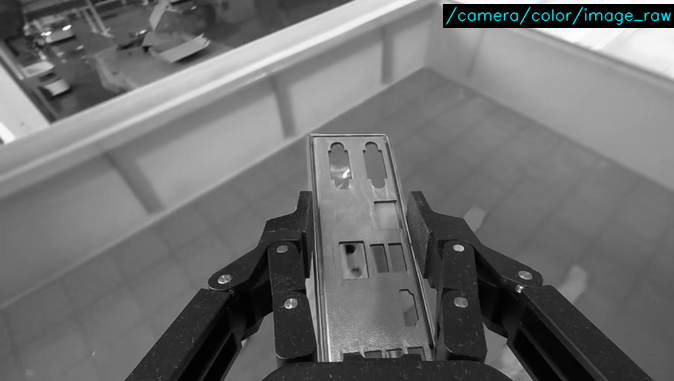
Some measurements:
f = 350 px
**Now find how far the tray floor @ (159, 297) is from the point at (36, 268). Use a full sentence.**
The direct distance between the point at (36, 268) and the tray floor @ (159, 297) works out to 3.0 in.

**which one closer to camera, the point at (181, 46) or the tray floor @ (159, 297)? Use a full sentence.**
Between the point at (181, 46) and the tray floor @ (159, 297), the one that comes first in depth is the tray floor @ (159, 297).

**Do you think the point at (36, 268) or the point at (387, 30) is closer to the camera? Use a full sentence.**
Comparing the point at (36, 268) with the point at (387, 30), the nearer to the camera is the point at (36, 268).

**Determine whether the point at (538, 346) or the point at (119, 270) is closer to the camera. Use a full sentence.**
Of the point at (538, 346) and the point at (119, 270), nearest the camera position is the point at (538, 346).

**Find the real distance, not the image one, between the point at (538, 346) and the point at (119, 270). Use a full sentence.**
The point at (538, 346) and the point at (119, 270) are 9.2 in apart.

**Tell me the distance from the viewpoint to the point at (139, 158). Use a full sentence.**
Seen from the camera, the point at (139, 158) lies at a depth of 8.3 in.

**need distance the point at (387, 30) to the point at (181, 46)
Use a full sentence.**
The vector from the point at (387, 30) to the point at (181, 46) has a length of 74.8 in.

